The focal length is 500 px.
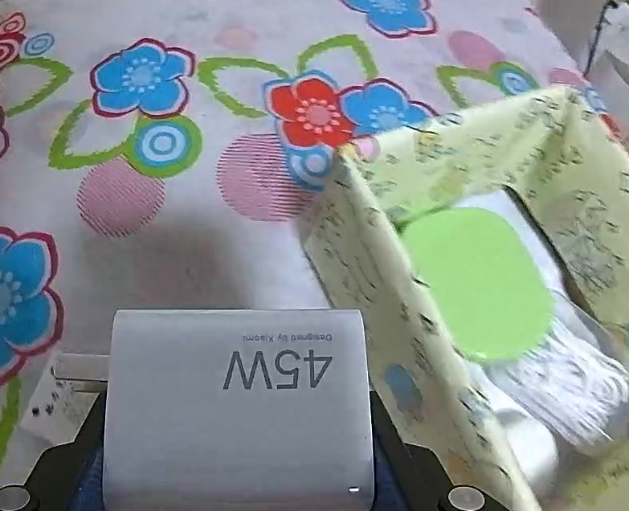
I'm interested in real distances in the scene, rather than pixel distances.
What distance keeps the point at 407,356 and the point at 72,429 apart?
154 mm

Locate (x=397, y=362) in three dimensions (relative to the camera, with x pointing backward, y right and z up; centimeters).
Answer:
(-20.4, 3.6, -4.5)

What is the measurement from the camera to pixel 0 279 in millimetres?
244

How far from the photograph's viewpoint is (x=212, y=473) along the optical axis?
3.53 inches

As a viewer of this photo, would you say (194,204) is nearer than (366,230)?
No

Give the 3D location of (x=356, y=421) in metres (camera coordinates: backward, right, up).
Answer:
(-0.097, 0.009, -0.034)

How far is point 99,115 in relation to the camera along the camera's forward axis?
0.30 metres

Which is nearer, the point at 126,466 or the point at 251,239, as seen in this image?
the point at 126,466

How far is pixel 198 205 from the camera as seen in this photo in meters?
0.28

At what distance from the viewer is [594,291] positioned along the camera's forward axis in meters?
0.26

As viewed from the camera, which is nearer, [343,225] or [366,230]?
[366,230]

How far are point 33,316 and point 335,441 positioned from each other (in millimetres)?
214

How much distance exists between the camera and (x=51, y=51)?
0.33 meters

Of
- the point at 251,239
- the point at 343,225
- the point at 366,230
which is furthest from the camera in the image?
the point at 251,239

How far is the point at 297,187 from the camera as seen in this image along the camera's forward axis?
297 mm

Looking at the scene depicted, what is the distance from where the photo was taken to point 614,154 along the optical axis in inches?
8.73

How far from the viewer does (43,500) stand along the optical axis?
6.8 cm

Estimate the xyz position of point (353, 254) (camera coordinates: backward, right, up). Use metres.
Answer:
(-0.207, 0.017, 0.001)

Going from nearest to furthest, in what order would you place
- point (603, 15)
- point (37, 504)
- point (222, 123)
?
point (37, 504), point (222, 123), point (603, 15)

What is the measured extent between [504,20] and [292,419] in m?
0.45

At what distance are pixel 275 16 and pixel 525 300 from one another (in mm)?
283

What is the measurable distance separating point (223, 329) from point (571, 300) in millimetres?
251

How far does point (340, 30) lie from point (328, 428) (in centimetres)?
34.7
